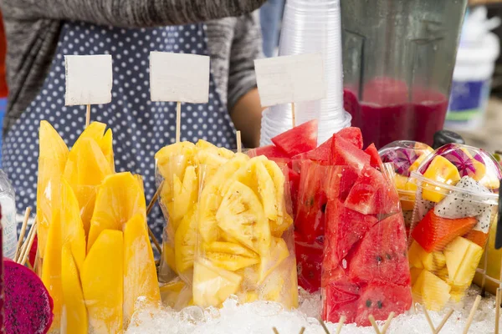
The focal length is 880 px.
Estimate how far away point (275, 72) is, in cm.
102.0
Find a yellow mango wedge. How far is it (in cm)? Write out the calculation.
Position in the image: (48, 179)
Edge pixels: (42, 255), (52, 127)
Size in pixels = sqrt((52 - 42)^2 + (255 - 127)^2) = 128 px
True size ≈ 13.9 cm
Distance from the camera = focal length * true size / size in pixels = 880 * 13.9 / 128 = 95.6 cm
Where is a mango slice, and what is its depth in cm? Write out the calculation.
Position in the image: (138, 267)
Edge pixels: (126, 328), (137, 214)
Size in pixels = sqrt((137 - 126)^2 + (328 - 214)^2) = 115 px
True size ≈ 12.0 cm
Distance from the camera = focal length * true size / size in pixels = 880 * 12.0 / 115 = 91.8 cm
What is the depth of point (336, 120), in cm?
117.1
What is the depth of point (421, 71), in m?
1.249
